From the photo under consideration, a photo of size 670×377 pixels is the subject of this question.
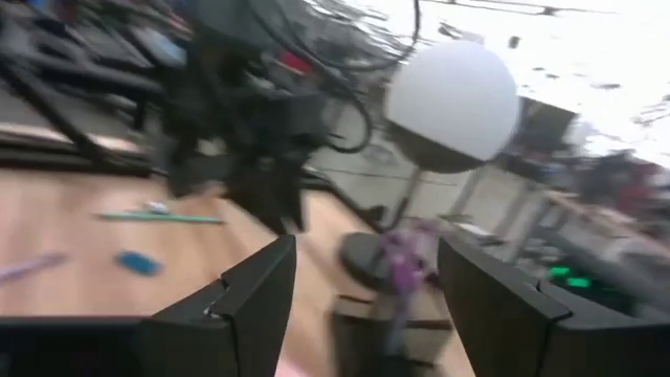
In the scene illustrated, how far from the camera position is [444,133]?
0.462m

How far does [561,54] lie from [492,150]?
4.037m

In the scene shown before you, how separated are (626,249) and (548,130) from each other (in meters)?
1.089

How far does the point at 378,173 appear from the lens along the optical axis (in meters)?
4.609

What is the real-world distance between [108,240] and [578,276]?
2.814 m

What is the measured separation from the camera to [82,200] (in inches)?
19.61

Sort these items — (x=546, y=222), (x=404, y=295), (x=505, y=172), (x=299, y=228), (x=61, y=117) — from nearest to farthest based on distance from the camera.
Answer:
(x=299, y=228)
(x=404, y=295)
(x=61, y=117)
(x=546, y=222)
(x=505, y=172)

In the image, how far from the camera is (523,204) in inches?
122.35

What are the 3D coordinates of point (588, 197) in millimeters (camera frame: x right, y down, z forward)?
(2063, 49, 2738)

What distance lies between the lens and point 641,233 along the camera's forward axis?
2.401m

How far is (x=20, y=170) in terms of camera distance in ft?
1.670

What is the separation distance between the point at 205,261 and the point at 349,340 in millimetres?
224

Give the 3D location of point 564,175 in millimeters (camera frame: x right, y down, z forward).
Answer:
(1984, -138, 2914)

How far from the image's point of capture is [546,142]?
290.4 cm

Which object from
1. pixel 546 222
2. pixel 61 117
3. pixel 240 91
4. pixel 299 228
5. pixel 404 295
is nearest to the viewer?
pixel 240 91

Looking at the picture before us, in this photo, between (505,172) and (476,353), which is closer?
(476,353)

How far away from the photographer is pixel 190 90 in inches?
12.23

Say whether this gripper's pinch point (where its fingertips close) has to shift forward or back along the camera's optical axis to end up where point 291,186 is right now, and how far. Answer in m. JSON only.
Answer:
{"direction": "forward", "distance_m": 0.237}

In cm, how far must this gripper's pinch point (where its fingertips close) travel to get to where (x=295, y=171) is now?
24.3

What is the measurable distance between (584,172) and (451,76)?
308.6 centimetres

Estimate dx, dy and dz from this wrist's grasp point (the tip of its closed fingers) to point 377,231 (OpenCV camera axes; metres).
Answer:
(0.083, 0.073, 0.660)

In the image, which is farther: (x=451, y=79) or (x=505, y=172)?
(x=505, y=172)

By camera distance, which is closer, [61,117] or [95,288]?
[95,288]

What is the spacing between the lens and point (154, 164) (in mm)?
639

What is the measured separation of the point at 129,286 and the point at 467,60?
0.523 m

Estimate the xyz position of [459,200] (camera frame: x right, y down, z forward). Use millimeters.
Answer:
(1383, 103, 3806)

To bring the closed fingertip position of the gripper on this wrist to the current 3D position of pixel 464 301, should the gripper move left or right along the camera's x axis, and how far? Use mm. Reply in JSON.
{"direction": "right", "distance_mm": 23}
